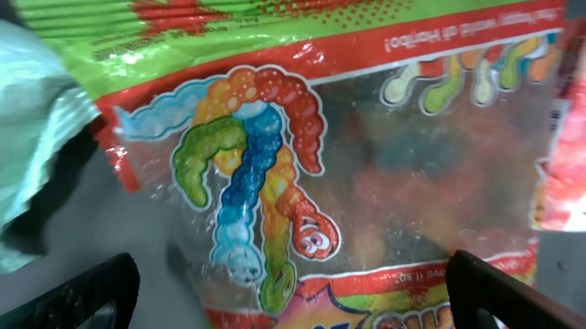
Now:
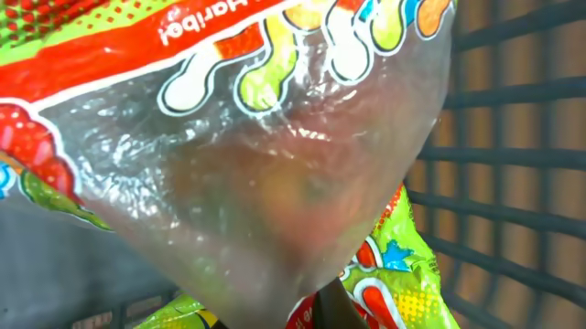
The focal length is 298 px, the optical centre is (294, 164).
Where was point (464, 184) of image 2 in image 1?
out of view
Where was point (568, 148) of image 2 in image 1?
out of view
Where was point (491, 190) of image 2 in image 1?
out of view
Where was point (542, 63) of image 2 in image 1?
out of view
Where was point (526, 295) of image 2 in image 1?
out of view
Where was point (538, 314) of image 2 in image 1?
out of view
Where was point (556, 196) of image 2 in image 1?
out of view
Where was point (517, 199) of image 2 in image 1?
out of view
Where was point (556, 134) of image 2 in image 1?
out of view
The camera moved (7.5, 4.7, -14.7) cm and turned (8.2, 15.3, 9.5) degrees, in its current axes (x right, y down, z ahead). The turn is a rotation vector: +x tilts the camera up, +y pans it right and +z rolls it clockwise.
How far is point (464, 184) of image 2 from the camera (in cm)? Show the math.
In image 1: out of view, so can't triangulate
Depth ~ 19.7 cm
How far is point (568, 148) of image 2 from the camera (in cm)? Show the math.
In image 1: out of view, so can't triangulate
Depth ~ 15.0 cm
